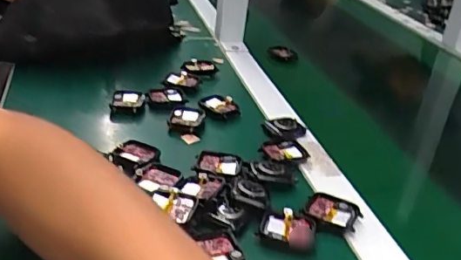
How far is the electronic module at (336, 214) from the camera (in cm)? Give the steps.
Opposite edges: (308, 198), (362, 216)
Real size ≈ 4.9 cm
Size in the image = √((362 − 308)² + (216 − 198)²) = 57 px
Focal length ≈ 500 px
Distance = focal length × real size / size in the image = 500 × 4.9 / 57 = 43.0 cm
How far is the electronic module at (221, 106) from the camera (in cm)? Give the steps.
Opposite edges: (198, 104), (239, 109)
Real size ≈ 4.9 cm
Size in the image = √((239 − 198)² + (109 − 104)²) = 41 px
Distance = focal length × real size / size in the image = 500 × 4.9 / 41 = 59.8 cm
